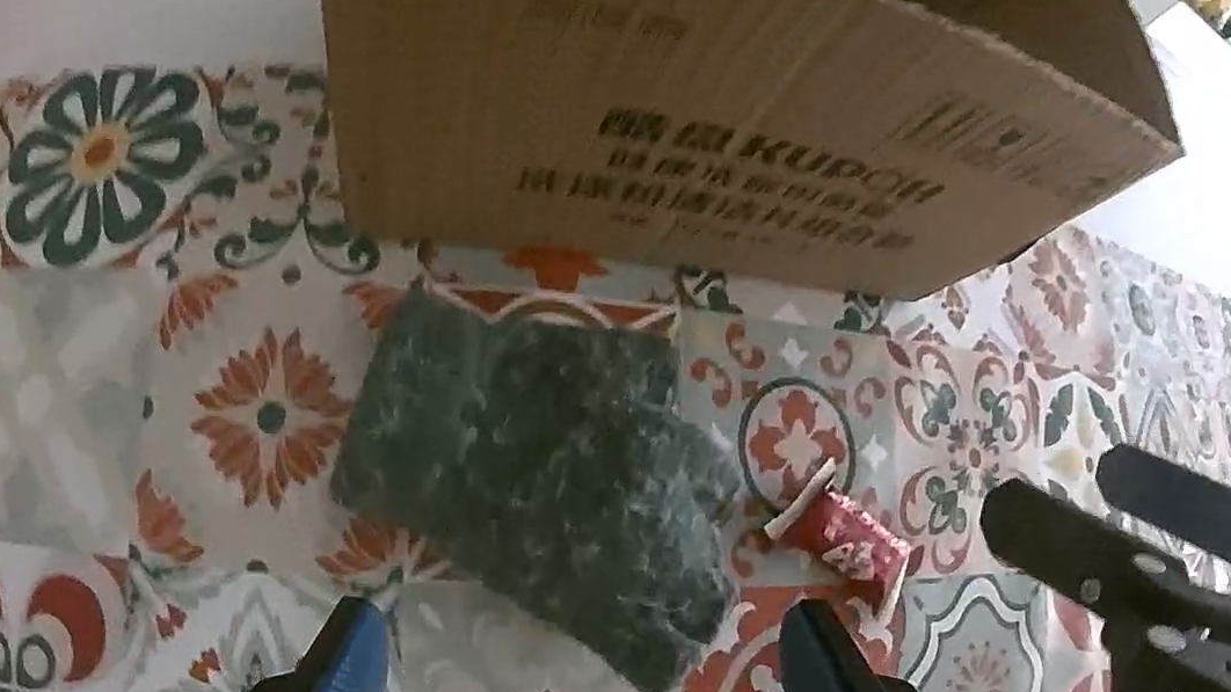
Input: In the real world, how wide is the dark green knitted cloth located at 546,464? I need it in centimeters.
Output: 12.1 centimeters.
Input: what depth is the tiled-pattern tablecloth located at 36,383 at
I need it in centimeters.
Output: 19.6 centimeters.
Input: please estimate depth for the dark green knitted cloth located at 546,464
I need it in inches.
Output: 7.9 inches.
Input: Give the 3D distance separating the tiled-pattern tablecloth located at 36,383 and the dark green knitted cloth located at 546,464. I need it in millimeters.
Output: 183 millimeters.
